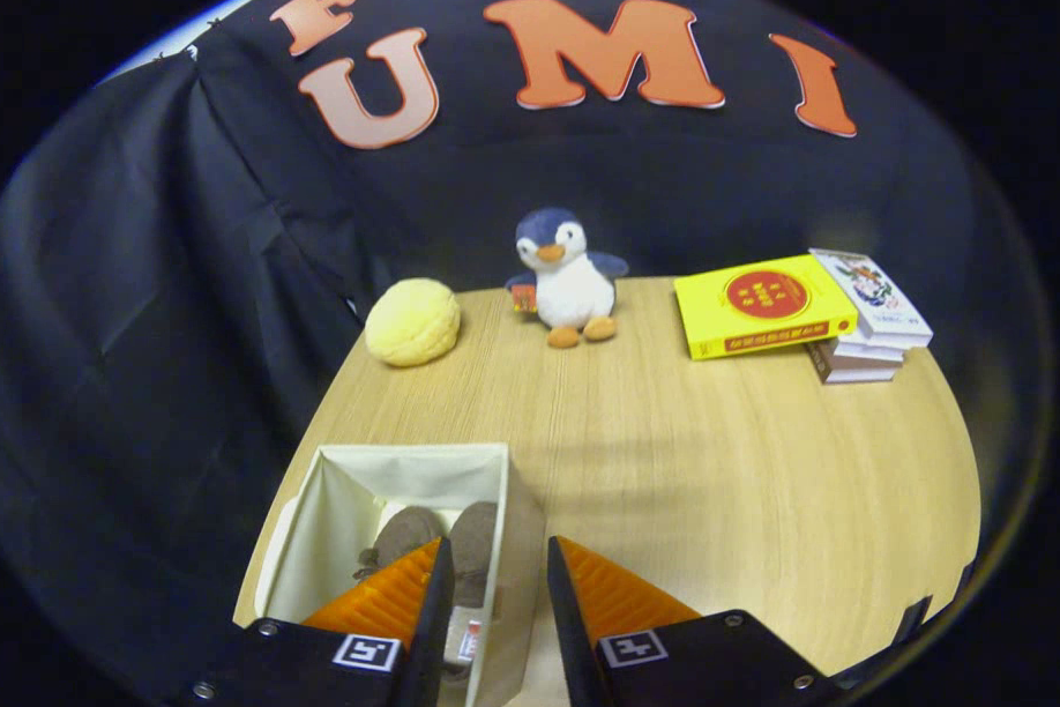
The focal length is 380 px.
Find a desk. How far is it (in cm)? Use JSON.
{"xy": [692, 479], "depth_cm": 38.9}
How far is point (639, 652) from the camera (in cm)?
6.2
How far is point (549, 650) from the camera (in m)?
0.298
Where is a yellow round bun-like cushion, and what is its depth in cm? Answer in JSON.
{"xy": [412, 322], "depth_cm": 58.2}
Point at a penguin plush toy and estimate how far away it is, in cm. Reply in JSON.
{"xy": [567, 276], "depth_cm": 53.4}
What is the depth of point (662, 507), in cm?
37.9
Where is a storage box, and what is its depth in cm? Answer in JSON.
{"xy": [345, 504], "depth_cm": 37.5}
